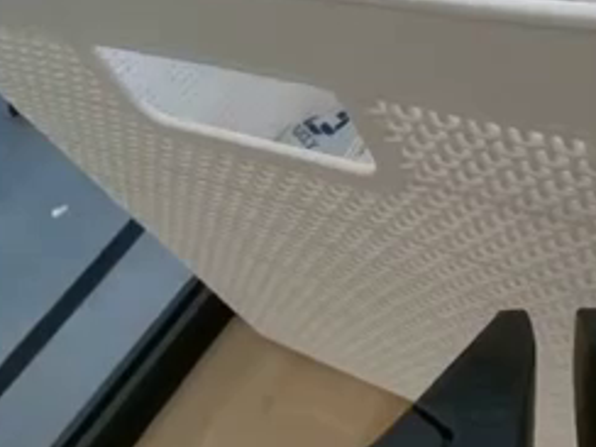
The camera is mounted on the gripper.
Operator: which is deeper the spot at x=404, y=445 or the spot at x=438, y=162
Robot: spot at x=438, y=162
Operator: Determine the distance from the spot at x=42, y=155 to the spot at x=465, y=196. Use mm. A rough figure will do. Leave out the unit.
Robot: 2295
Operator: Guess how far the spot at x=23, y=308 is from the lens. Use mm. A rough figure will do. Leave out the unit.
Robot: 1896
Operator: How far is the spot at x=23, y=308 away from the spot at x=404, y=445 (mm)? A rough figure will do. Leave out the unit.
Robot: 1927
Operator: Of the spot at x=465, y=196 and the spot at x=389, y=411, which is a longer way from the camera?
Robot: spot at x=389, y=411
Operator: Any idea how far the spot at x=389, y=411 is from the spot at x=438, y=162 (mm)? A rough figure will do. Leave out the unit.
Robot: 207
